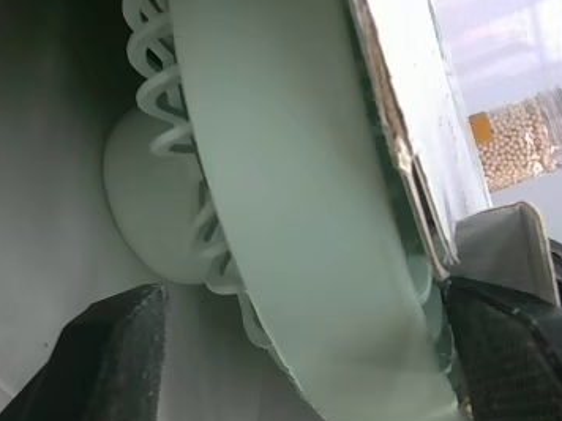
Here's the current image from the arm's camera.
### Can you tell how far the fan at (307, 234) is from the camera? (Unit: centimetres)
8.7

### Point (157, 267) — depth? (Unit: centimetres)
14.5

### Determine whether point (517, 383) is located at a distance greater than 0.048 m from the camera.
Yep.

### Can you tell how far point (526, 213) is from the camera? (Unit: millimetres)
120

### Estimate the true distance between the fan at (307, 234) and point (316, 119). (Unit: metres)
0.016

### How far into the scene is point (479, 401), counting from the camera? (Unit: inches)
3.3

